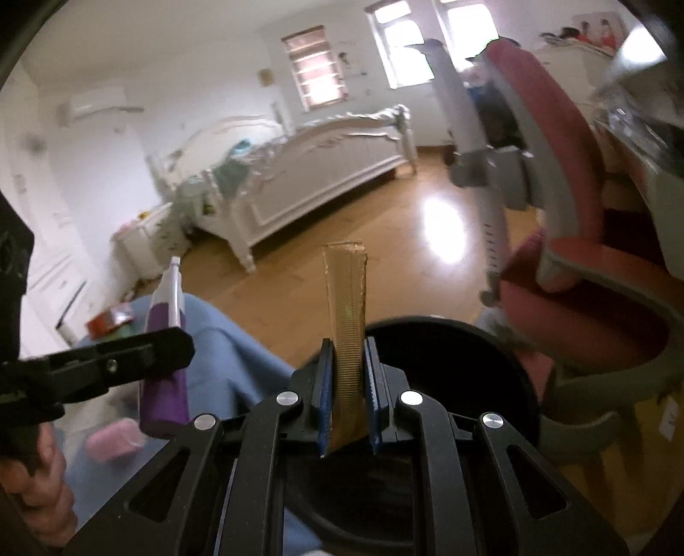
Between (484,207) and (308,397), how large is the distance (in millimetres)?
541

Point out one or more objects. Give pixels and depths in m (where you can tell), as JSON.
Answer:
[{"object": "red box", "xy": [109, 319]}, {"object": "white bed", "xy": [325, 171], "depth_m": 1.770}, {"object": "gold wrapper", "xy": [349, 325], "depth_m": 0.114}]

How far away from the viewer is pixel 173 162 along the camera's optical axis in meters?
2.533

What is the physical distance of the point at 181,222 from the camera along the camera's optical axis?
2.511 meters

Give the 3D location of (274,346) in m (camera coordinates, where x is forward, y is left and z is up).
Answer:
(1.007, 0.277, -0.242)

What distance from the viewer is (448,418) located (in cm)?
6.7

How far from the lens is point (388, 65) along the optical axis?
8.552 feet

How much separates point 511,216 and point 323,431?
1649 mm

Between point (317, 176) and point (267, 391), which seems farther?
point (317, 176)

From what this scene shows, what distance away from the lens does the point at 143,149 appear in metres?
2.219

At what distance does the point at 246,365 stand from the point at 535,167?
1.381 ft

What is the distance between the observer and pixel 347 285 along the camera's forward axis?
0.394ft

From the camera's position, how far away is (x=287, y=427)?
6.9 cm

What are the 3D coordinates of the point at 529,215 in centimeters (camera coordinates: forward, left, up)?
(126.2, -110.0, 41.6)

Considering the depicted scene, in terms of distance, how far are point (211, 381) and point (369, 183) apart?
8.262ft

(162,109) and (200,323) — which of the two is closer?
(200,323)

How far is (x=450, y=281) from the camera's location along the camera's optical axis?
1.031 metres

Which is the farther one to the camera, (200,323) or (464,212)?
(464,212)
